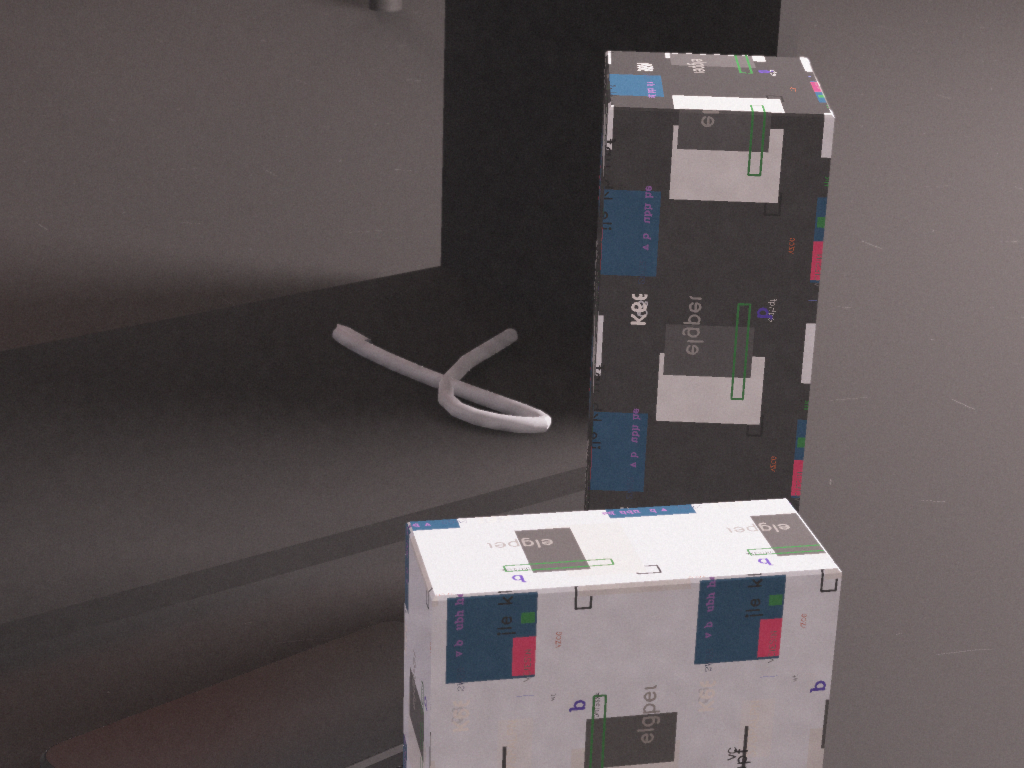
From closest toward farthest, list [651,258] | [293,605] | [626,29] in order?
[651,258] → [293,605] → [626,29]

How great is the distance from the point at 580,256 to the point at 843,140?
45.3 centimetres

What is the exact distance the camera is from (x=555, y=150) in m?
0.957

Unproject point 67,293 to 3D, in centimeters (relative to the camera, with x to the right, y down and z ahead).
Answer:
(-22.6, -4.6, 103.7)

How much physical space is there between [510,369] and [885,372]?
18.3 centimetres

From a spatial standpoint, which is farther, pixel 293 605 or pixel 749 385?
pixel 293 605

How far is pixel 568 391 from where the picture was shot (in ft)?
2.973

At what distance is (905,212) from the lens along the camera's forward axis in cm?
120.9

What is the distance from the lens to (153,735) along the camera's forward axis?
2.099 feet

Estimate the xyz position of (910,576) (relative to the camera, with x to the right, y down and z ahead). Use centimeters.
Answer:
(15.1, 7.3, 77.3)

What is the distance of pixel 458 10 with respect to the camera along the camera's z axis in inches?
39.42

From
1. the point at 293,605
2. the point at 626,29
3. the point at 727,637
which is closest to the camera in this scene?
the point at 727,637

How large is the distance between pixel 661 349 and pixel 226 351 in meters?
0.339

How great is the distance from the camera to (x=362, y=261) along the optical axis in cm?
109.7

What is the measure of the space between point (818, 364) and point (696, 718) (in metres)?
0.557

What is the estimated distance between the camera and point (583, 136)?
3.073ft

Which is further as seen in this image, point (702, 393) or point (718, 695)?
point (702, 393)

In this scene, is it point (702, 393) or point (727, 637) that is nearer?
point (727, 637)

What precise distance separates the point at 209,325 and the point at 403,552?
0.770 ft

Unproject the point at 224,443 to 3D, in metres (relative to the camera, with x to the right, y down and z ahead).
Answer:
(-0.119, 0.025, 0.843)

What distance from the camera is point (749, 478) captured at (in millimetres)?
668

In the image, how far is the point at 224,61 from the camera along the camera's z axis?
151.3cm

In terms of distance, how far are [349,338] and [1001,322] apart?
1.110ft
